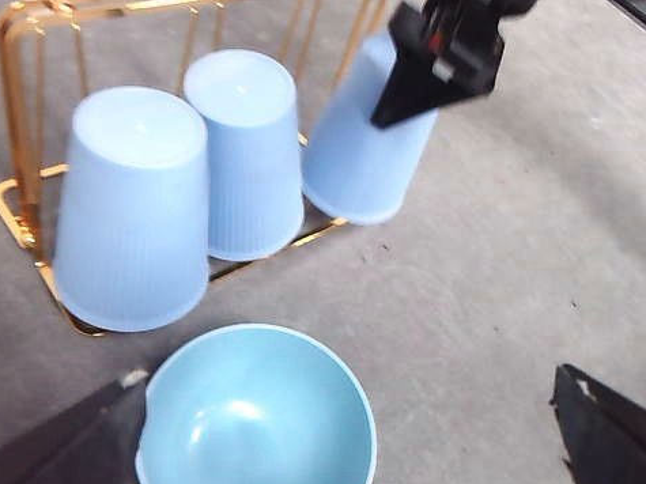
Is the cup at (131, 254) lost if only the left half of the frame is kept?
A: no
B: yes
A
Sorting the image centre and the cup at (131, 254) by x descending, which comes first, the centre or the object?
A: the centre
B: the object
A
